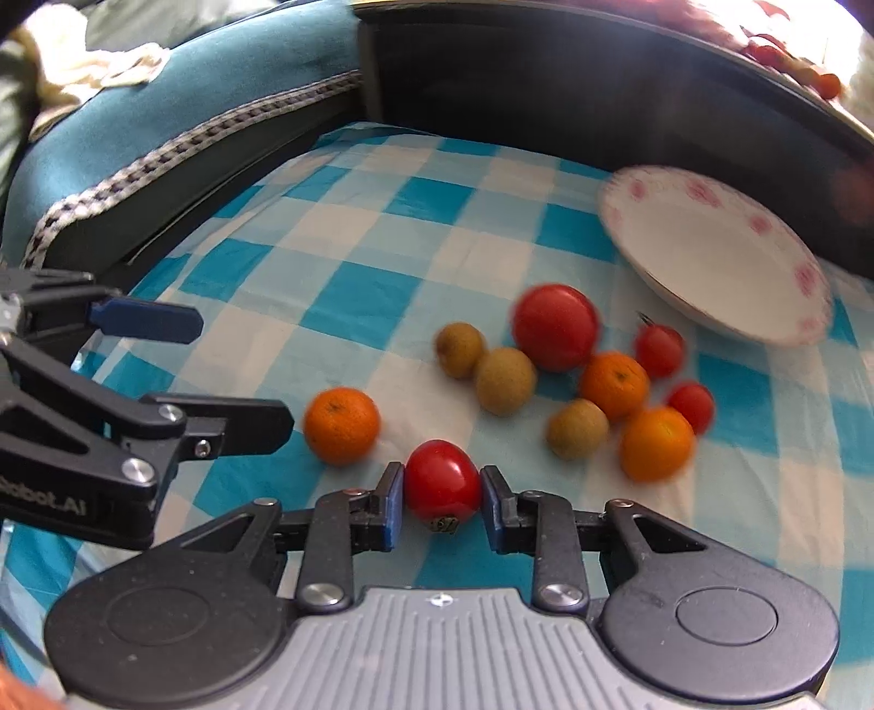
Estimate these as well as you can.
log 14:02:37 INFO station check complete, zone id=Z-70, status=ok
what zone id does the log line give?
the zone id in the log is Z-70.
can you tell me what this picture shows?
a black and grey gripper is holding a small shiny red fruit over a blue and white checked cloth, with other small round fruits, a floral white dish and part of another robot arm nearby.
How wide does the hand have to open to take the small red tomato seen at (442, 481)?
28 mm
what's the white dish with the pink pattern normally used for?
it's normally used for serving or holding food.
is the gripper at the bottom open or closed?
closed around a red object
